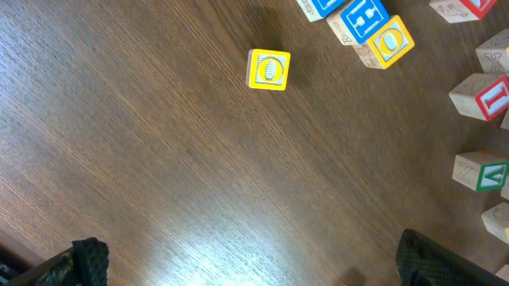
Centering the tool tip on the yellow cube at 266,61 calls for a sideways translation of 1.9 cm to the right.
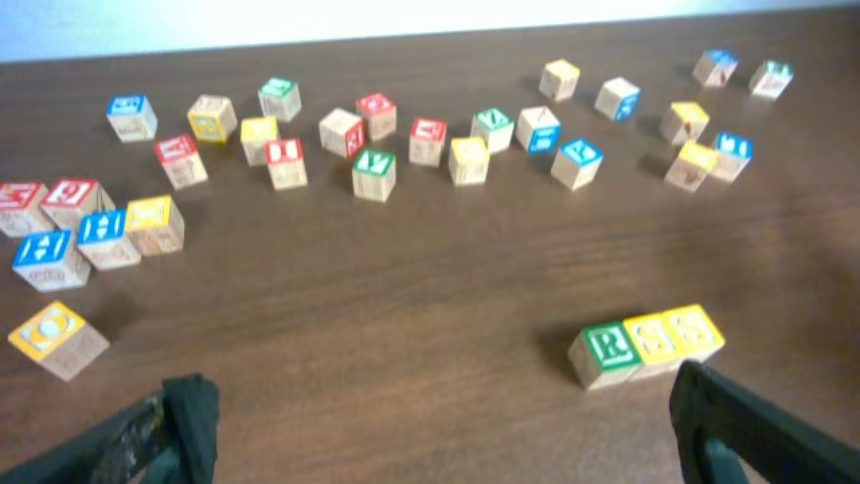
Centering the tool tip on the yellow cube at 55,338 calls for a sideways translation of 22.4 cm to the left.
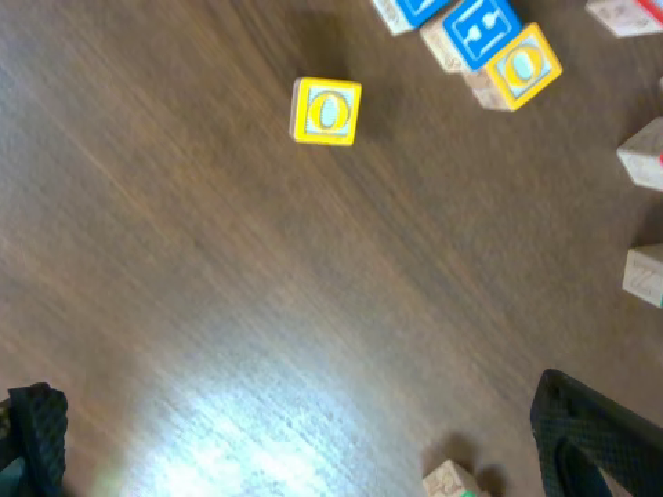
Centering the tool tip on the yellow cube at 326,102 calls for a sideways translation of 2.1 cm to the right.
